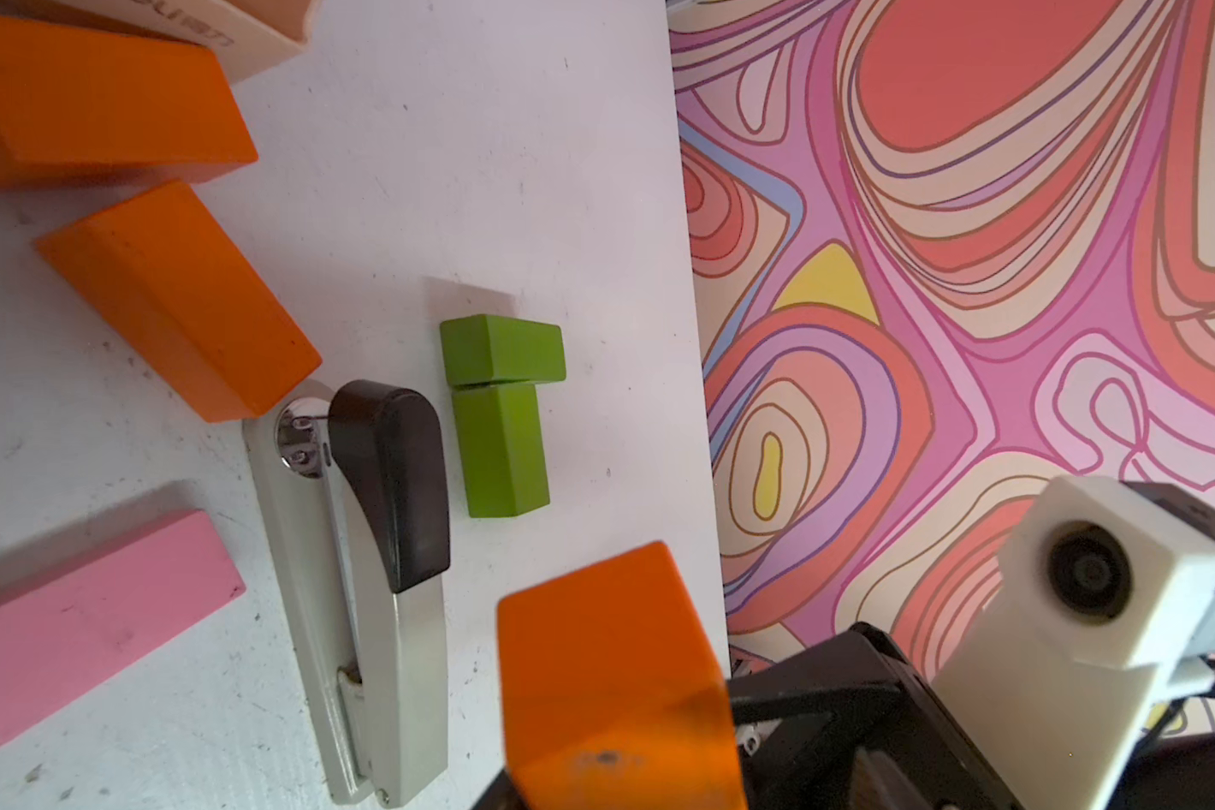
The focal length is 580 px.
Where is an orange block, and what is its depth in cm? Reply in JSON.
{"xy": [151, 261], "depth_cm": 15.3}
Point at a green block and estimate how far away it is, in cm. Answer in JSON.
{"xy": [499, 350], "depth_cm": 27.6}
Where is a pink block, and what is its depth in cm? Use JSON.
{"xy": [32, 650], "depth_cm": 13.8}
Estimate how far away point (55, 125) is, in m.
0.137
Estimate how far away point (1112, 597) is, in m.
0.136
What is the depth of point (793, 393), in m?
0.632
